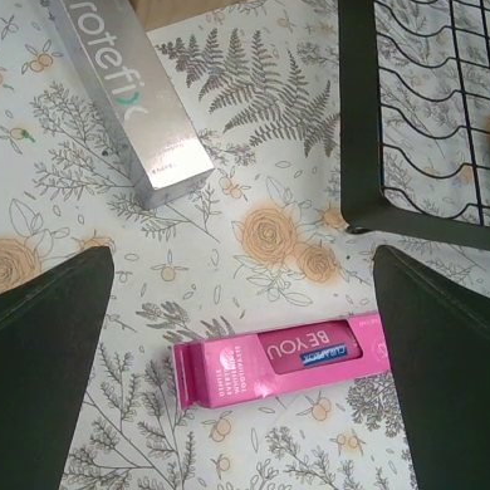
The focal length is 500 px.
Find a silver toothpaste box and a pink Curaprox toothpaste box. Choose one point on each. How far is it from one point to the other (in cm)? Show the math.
Silver toothpaste box: at (128, 87), depth ≈ 30.9 cm
Pink Curaprox toothpaste box: at (221, 371), depth ≈ 27.7 cm
Difference in the image plane ≈ 17.7 cm
Depth difference = 30.9 − 27.7 = 3.2 cm
Straight-line distance = √(difference in the image plane² + depth difference²) = √(17.7² + 3.2²) = 18.0 cm
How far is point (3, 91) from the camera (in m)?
0.32
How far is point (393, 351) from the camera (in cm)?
12.8
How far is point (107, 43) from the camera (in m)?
0.31
